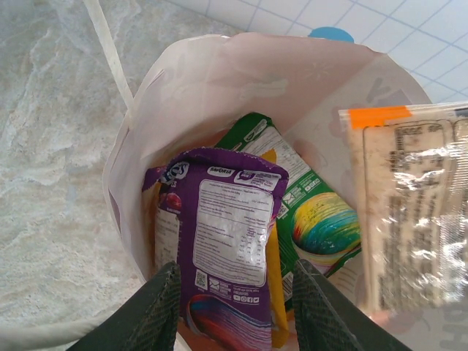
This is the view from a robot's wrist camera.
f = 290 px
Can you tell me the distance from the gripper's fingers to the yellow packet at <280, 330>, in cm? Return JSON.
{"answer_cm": 14.4}

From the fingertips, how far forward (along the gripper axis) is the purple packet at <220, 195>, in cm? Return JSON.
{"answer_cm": 9.3}

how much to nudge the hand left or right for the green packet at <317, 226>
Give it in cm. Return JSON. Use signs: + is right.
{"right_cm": 6.6}

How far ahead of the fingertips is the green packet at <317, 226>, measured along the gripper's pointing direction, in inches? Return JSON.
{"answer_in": 4.6}

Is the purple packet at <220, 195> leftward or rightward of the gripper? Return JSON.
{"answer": "left"}

